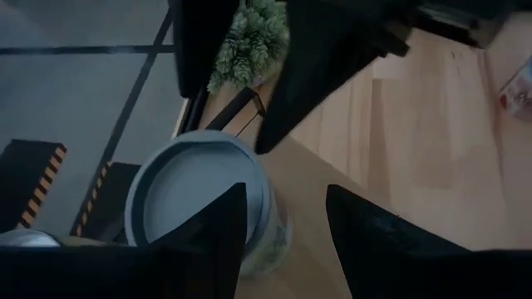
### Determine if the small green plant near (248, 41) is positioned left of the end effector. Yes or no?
yes

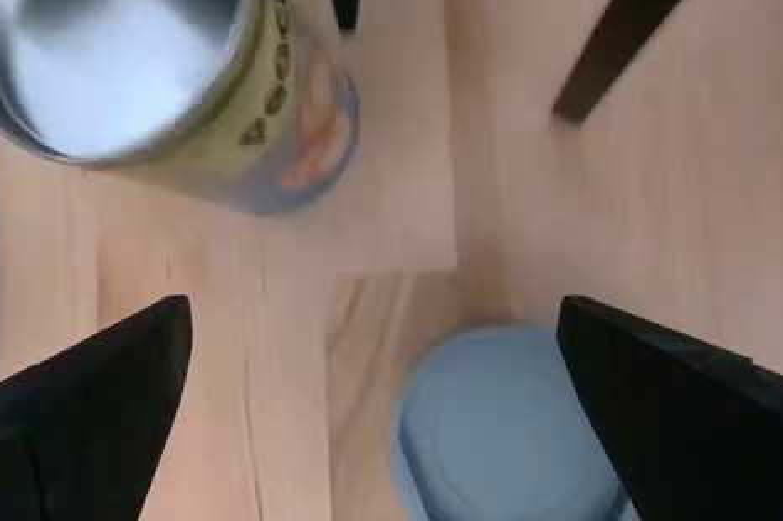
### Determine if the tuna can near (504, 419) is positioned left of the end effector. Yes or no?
no

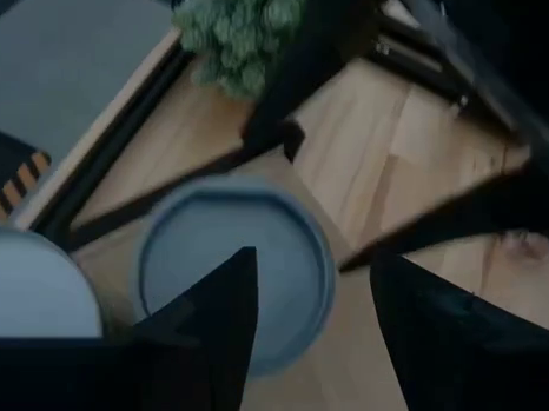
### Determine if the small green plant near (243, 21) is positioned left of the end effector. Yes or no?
yes

